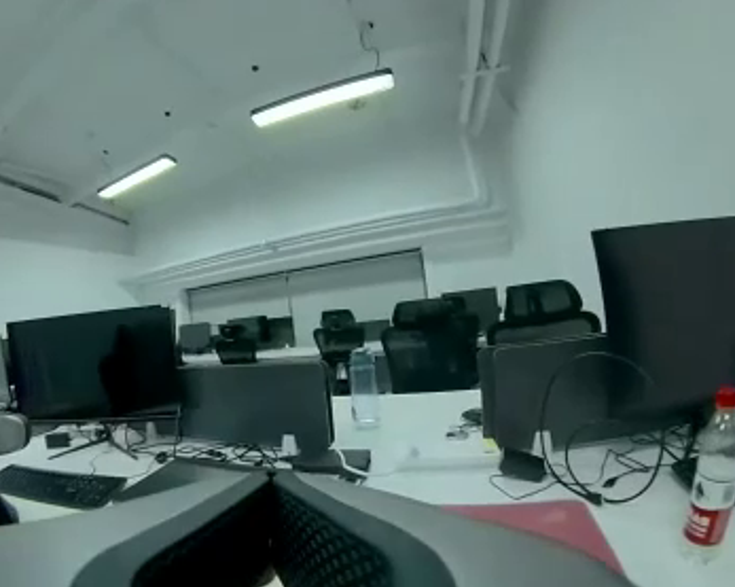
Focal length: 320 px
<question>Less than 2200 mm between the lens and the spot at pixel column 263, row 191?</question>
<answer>no</answer>
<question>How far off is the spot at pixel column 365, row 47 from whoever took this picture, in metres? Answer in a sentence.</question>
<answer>From the lens, the spot at pixel column 365, row 47 is about 2.423 m away.</answer>
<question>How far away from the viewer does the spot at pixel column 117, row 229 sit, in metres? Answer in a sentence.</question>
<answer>The camera is separated from the spot at pixel column 117, row 229 by 4.137 m.</answer>
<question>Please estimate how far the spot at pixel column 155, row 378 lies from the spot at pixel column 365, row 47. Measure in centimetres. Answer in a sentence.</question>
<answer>The actual distance between the spot at pixel column 155, row 378 and the spot at pixel column 365, row 47 is close to 294.4 cm.</answer>
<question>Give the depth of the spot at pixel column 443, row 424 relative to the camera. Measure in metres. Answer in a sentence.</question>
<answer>The distance from the camera to the spot at pixel column 443, row 424 is 0.966 m.</answer>
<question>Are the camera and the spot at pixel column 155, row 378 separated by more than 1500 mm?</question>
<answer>no</answer>
